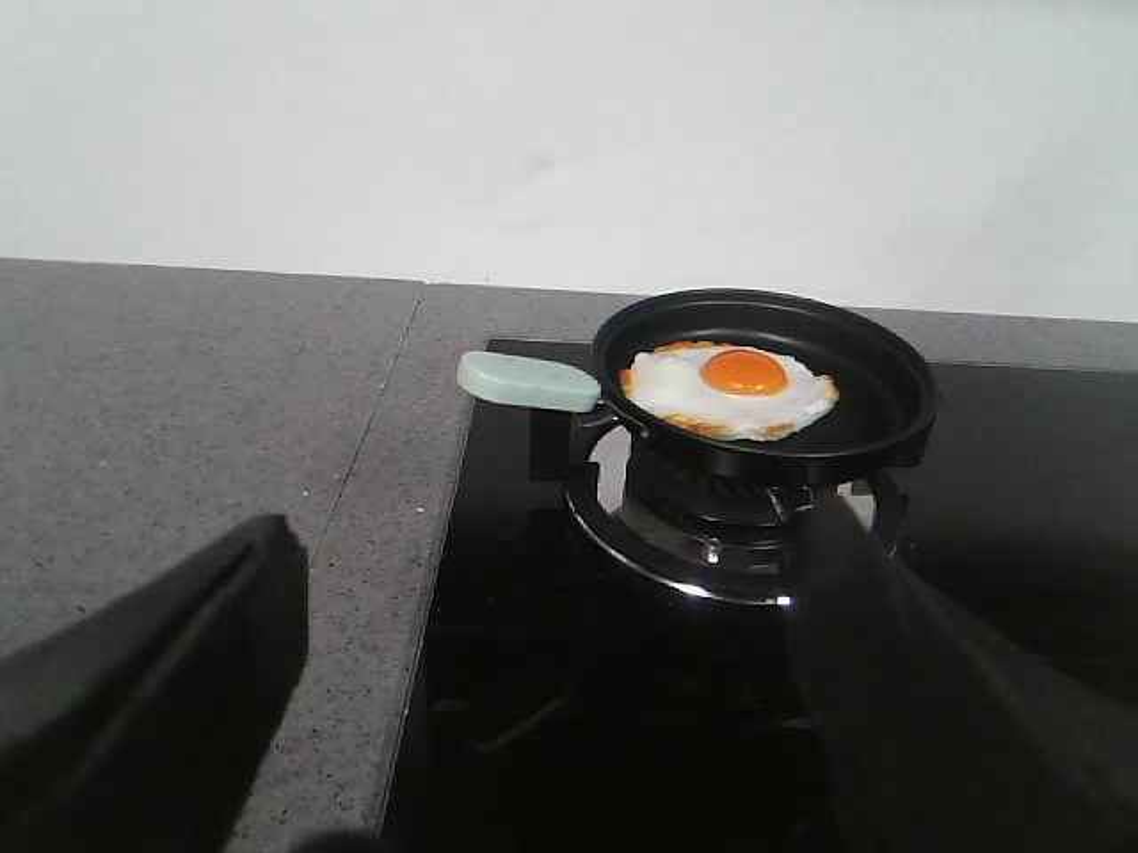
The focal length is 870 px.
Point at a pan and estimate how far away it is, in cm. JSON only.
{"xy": [879, 390], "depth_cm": 44.3}
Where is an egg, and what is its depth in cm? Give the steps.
Position in the image: (729, 391)
Endpoints: (621, 376), (832, 406)
Size in the image = √((832 - 621)² + (406 - 376)²) = 213 px
True size ≈ 10.4 cm
Depth = focal length · true size / size in the image = 870 · 10.4 / 213 = 42.5 cm
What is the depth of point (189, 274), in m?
0.696
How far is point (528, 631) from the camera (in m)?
0.382
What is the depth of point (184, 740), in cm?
8.1
